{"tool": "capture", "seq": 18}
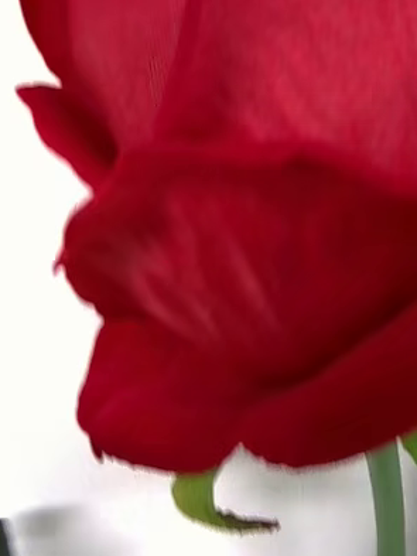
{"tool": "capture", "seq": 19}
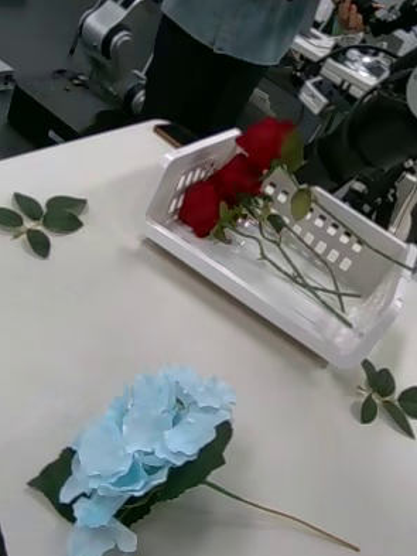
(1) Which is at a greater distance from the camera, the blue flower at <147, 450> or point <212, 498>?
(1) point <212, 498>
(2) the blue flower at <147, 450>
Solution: (1)
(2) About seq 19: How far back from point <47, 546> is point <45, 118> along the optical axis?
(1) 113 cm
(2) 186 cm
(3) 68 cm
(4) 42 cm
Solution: (2)
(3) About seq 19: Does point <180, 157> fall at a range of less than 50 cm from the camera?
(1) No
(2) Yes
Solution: (1)
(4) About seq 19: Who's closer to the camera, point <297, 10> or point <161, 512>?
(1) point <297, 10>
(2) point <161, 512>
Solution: (2)
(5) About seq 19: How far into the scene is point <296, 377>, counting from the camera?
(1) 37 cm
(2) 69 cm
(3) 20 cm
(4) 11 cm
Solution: (2)
